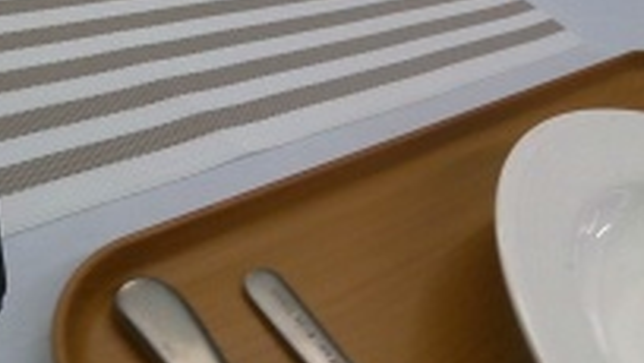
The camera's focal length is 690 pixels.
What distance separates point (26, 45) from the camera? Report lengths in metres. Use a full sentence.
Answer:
Point (26, 45) is at a depth of 0.251 m.
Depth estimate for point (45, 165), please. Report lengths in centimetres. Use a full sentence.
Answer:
From where the picture was taken, point (45, 165) is about 21.3 cm away.
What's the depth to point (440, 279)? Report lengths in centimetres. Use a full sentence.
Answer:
The camera sees point (440, 279) at a depth of 23.0 cm.
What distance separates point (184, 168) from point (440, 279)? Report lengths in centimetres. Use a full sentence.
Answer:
As the crow flies, point (184, 168) to point (440, 279) is 9.3 cm.
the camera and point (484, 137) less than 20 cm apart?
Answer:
no
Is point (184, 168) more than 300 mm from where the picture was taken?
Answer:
no
